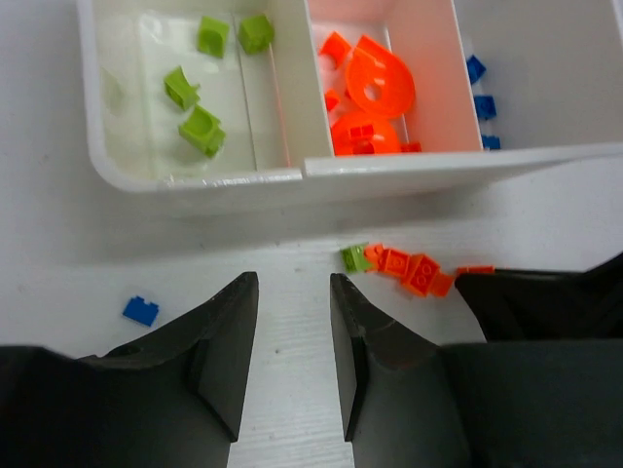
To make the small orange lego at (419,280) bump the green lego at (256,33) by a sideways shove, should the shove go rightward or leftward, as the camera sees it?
leftward
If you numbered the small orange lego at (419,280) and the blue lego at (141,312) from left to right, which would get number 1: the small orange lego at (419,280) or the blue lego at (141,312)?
the blue lego
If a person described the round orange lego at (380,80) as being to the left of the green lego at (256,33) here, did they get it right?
no
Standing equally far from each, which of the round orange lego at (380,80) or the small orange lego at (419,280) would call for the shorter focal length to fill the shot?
the round orange lego
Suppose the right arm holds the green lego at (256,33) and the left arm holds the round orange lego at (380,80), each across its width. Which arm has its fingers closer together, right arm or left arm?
right arm
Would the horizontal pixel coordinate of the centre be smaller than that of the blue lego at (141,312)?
no
